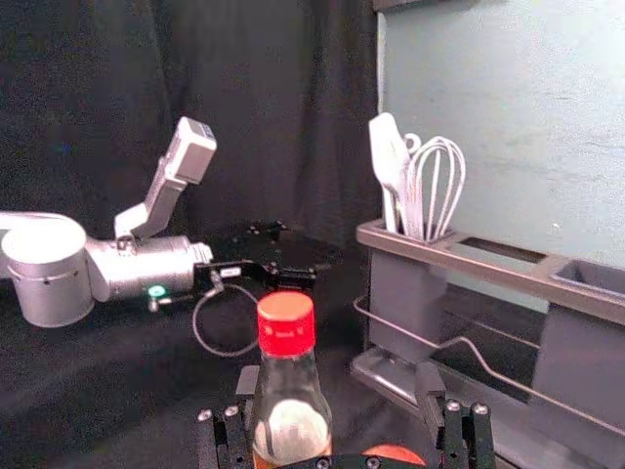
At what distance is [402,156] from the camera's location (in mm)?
330

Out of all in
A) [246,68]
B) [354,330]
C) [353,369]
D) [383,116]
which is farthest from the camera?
[246,68]

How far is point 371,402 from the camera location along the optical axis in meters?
0.370

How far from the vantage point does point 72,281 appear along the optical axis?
0.333 metres

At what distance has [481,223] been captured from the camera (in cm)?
85.7

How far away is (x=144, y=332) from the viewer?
478mm

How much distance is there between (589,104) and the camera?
669 millimetres

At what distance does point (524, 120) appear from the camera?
2.449 ft

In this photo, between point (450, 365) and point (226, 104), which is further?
point (226, 104)

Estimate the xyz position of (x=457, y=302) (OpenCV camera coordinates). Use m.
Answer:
(0.211, 0.097, 0.555)

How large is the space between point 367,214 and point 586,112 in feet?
1.653

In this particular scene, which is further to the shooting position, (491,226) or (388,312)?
(491,226)

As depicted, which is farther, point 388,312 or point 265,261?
point 265,261

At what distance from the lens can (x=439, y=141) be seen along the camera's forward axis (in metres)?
0.314

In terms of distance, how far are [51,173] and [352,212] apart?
666 millimetres

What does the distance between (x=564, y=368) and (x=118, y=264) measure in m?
0.364

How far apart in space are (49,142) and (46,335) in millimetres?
367

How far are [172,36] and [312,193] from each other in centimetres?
46.2

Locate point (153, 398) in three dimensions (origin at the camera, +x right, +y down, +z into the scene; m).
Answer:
(-0.156, 0.161, 0.377)

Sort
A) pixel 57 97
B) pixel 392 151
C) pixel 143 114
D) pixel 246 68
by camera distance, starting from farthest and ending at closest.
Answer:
1. pixel 246 68
2. pixel 143 114
3. pixel 57 97
4. pixel 392 151

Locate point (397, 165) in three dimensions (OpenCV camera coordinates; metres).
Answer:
(0.073, -0.059, 0.326)

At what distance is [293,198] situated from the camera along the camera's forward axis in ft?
3.187

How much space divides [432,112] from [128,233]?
74.4cm
